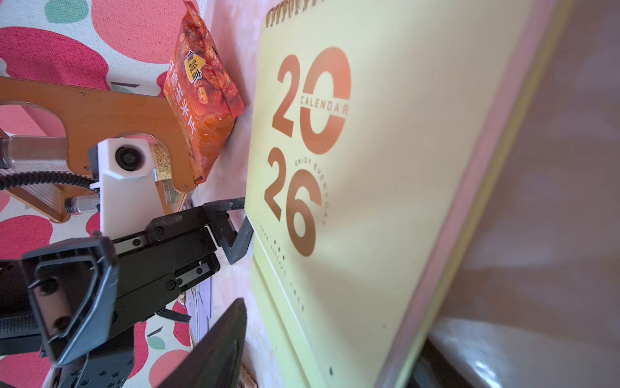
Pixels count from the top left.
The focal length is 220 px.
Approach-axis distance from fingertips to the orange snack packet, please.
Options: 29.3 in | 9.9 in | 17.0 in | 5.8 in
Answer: 5.8 in
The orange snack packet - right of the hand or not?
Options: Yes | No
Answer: No
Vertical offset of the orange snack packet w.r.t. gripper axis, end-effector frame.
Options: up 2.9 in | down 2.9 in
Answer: up 2.9 in
